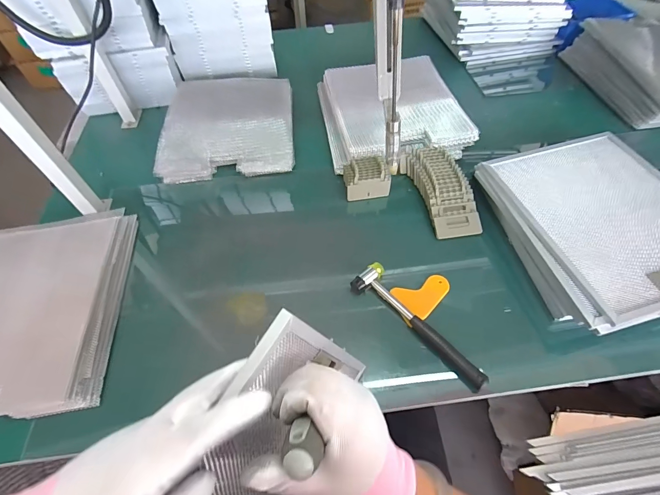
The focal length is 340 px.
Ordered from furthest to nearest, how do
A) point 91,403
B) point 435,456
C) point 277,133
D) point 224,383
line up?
point 277,133 → point 435,456 → point 91,403 → point 224,383

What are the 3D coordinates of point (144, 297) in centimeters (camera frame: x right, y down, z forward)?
(-53.0, 14.3, 96.6)

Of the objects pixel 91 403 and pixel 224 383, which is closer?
pixel 224 383

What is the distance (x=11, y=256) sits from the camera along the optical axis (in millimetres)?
580

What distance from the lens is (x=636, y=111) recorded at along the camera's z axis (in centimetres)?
75.2

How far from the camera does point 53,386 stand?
50.9cm

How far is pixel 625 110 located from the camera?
0.780 meters

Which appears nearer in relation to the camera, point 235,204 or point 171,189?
point 171,189

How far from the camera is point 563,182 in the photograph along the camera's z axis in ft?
2.073

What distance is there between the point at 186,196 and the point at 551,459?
1129 mm

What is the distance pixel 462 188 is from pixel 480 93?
0.429 metres

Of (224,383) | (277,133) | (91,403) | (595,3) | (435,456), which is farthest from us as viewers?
(595,3)

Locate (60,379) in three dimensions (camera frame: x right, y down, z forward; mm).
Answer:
(-414, 204, 519)

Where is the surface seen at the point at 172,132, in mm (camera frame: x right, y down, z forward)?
(-342, -249, 735)

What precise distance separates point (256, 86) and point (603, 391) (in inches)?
48.39

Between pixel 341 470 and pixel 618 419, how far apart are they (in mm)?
741

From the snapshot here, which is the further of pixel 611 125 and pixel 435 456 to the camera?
pixel 611 125

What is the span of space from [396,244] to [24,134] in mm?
902

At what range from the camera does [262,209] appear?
1.367 m

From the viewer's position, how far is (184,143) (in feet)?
2.364

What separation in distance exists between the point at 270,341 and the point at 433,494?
20.0 cm

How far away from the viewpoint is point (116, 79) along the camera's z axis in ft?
2.617

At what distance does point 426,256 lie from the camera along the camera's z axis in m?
1.033
